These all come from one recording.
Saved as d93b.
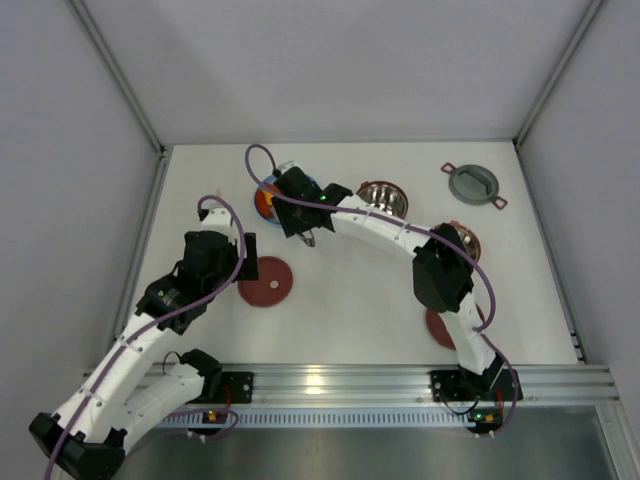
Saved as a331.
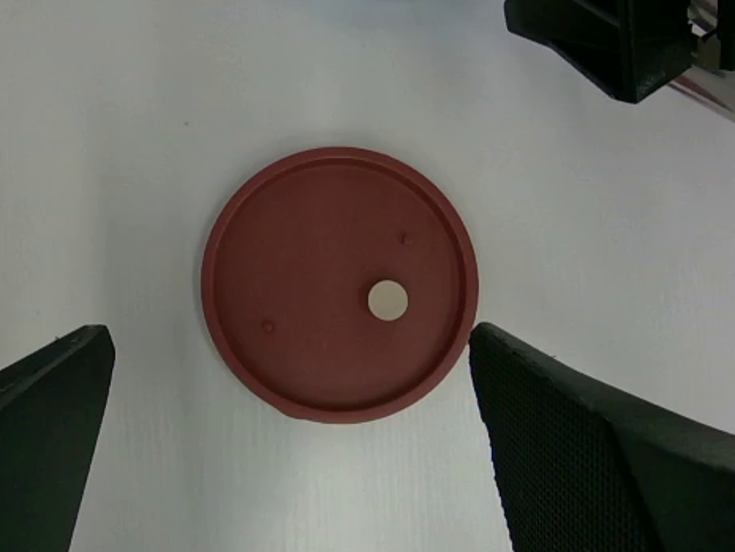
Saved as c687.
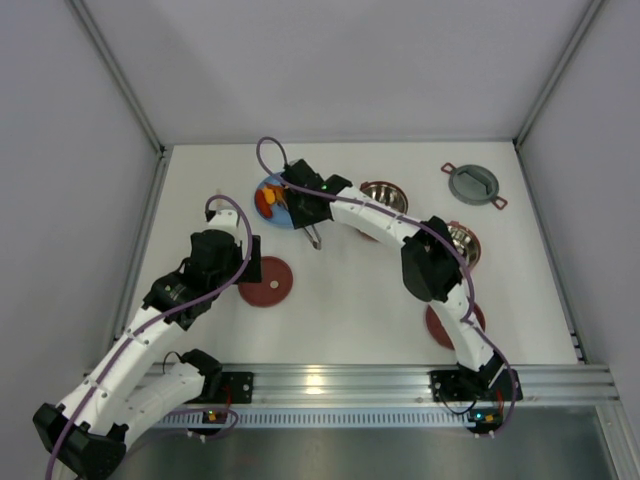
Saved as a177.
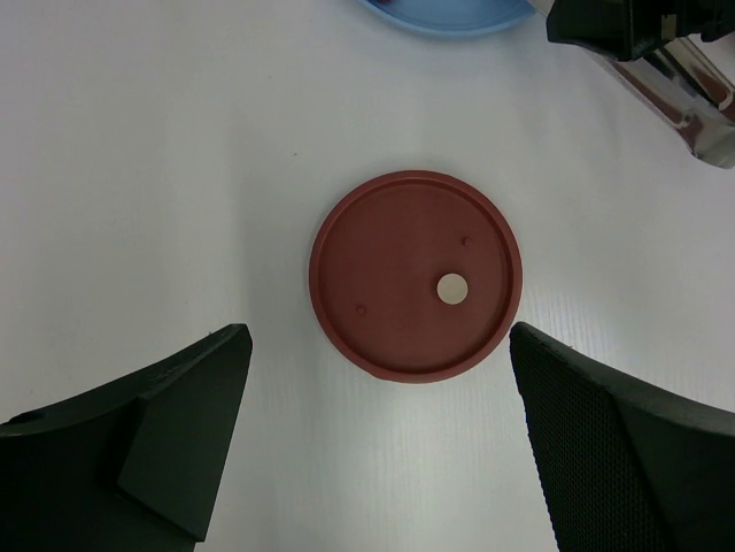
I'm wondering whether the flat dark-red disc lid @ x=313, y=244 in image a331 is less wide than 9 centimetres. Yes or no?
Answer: No
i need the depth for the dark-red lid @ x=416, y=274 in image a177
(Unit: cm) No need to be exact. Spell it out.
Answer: Thirty-one centimetres
